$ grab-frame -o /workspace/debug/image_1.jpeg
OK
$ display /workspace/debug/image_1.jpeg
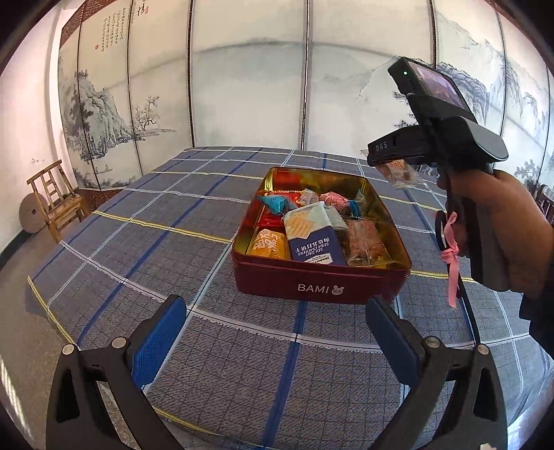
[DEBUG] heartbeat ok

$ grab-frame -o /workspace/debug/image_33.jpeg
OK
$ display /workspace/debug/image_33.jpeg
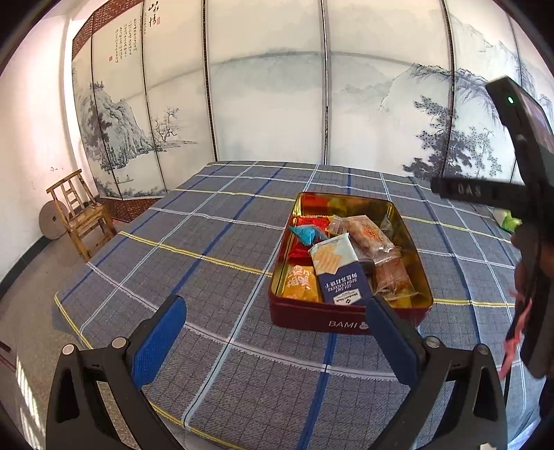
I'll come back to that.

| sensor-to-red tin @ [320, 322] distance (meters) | 0.199 |
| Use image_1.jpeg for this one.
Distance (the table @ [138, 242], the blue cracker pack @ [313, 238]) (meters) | 0.247 |
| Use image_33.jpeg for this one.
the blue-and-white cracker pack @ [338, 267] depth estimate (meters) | 0.246 |
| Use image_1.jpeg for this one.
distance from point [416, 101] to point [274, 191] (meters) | 0.288 |
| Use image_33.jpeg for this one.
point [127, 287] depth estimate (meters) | 0.262 |
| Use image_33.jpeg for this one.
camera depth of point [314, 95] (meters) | 0.659 |
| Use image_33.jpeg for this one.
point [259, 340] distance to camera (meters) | 0.207 |
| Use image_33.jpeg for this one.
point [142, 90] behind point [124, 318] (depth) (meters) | 0.621 |
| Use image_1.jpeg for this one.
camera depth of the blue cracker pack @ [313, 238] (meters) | 0.236 |
